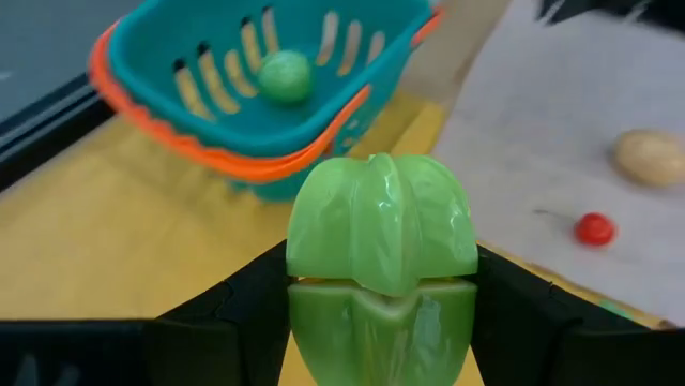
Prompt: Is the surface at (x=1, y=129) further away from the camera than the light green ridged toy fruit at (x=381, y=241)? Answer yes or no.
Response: yes

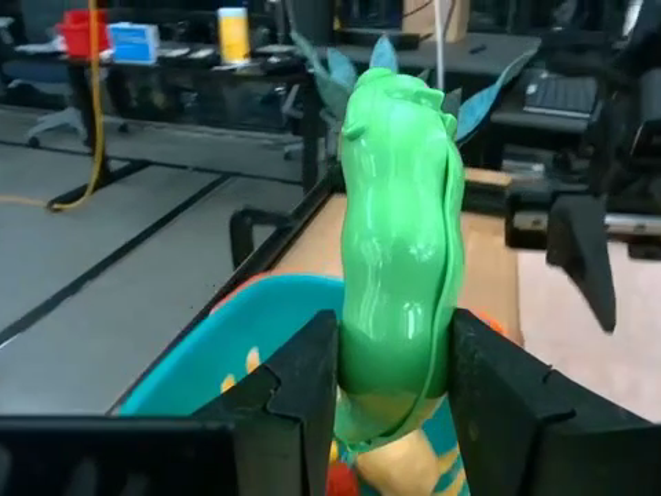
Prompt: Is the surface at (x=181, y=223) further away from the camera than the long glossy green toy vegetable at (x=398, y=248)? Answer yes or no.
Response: yes

